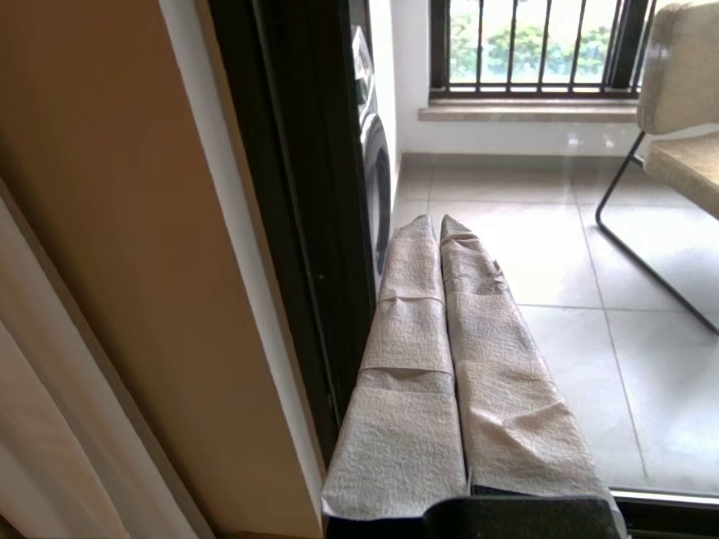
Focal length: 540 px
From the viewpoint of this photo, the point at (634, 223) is 1.782 m away.
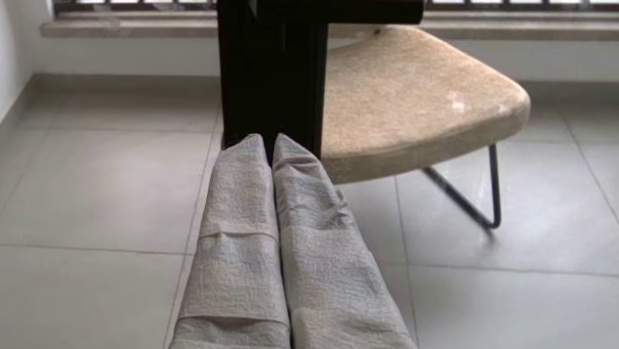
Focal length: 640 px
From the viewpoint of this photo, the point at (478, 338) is 1.480 m away.
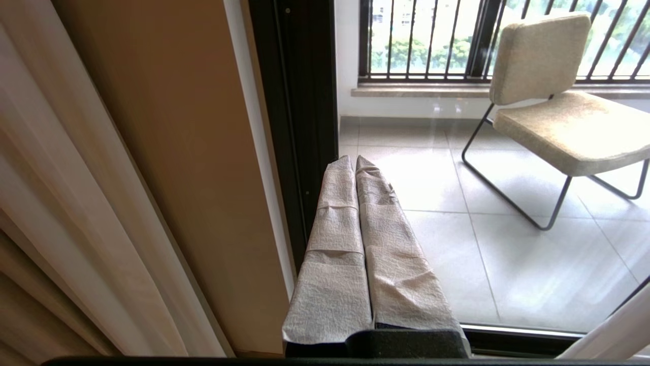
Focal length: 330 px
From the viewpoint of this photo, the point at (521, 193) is 1.700 m away.
